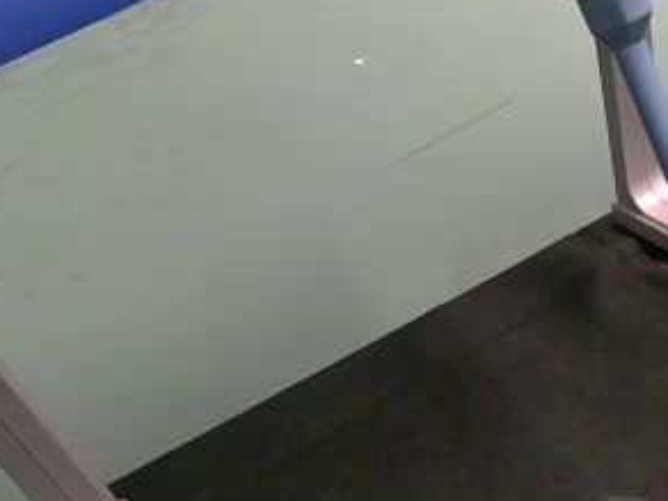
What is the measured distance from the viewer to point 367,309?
767mm

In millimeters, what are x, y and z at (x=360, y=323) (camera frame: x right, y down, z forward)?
(23, 61, 770)

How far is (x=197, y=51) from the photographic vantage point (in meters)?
0.647

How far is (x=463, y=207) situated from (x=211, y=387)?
25.5 centimetres

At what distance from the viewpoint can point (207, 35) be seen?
0.645m

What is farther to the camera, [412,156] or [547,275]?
[412,156]

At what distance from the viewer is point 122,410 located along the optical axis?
735mm

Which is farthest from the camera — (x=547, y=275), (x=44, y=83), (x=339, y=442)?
(x=44, y=83)

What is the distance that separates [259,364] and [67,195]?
0.210 meters

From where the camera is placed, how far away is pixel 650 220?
40.9cm

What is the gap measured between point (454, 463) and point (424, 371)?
2.42 inches

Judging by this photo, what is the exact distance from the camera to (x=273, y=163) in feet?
2.268

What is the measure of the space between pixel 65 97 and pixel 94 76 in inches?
0.98

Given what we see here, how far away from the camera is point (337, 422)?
389 millimetres

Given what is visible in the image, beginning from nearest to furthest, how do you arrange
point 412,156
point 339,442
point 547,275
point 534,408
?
1. point 534,408
2. point 339,442
3. point 547,275
4. point 412,156

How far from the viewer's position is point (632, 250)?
398mm

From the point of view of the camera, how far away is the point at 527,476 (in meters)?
0.317

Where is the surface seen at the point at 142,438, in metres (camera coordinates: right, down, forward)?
(-0.153, 0.150, 0.751)

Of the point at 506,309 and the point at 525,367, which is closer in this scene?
the point at 525,367

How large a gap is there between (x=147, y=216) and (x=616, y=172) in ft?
1.238

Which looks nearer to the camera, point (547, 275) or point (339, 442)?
point (339, 442)

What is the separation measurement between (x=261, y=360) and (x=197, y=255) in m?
0.111

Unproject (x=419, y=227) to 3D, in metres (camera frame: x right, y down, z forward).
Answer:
(0.072, -0.020, 0.751)
